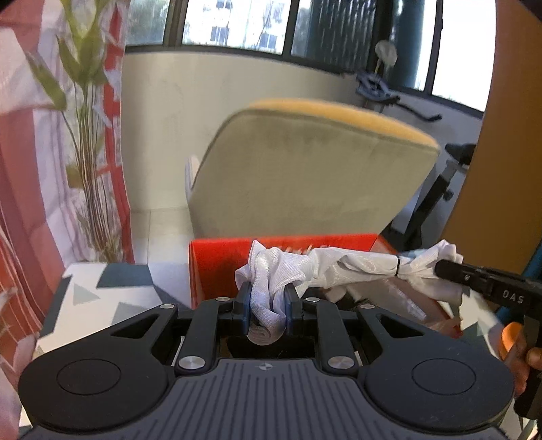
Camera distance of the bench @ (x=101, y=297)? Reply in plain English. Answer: 14.1 in from the camera.
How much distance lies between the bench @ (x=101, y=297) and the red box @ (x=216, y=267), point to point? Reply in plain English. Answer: About 8.8 in apart.
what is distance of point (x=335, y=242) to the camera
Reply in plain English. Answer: Depth: 15.5 in.
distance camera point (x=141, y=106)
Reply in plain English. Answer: The depth is 48.2 in.
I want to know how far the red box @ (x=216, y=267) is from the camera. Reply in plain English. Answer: 14.0 in or so.
